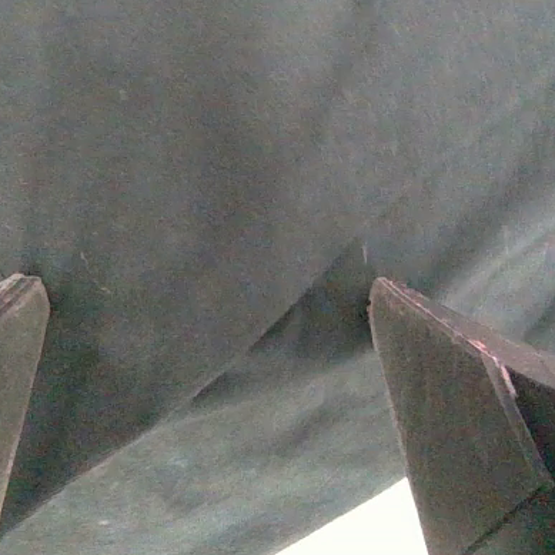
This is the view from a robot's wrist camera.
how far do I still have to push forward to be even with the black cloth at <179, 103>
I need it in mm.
about 29 mm
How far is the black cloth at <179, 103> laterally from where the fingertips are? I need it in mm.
left: 6 mm
